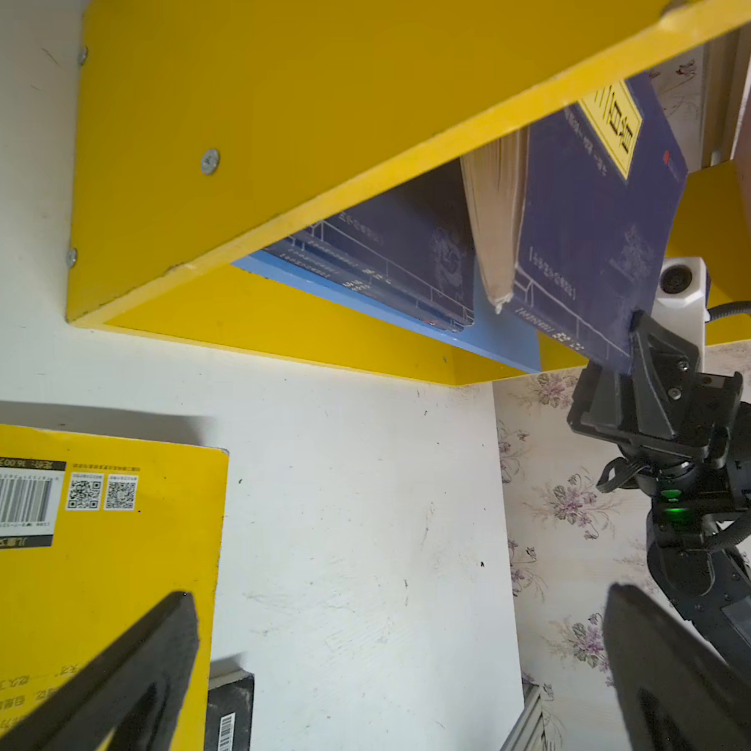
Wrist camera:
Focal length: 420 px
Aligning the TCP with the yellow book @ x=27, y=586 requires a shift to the left.
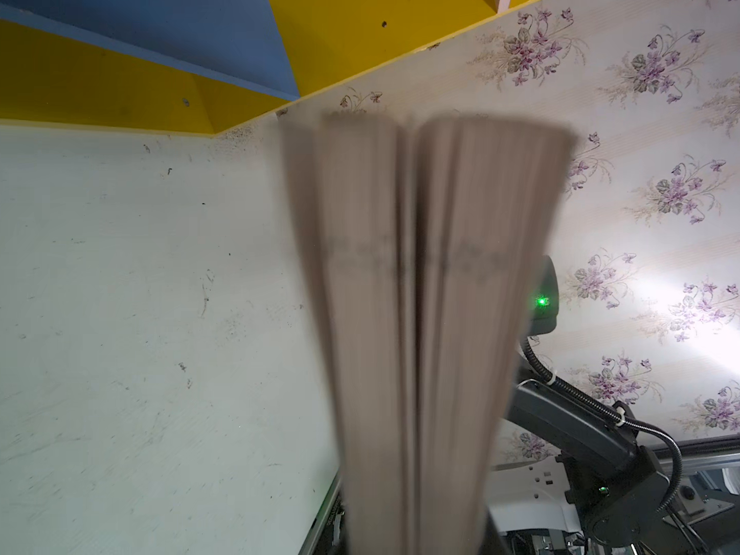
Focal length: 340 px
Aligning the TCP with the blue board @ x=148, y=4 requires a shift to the left.
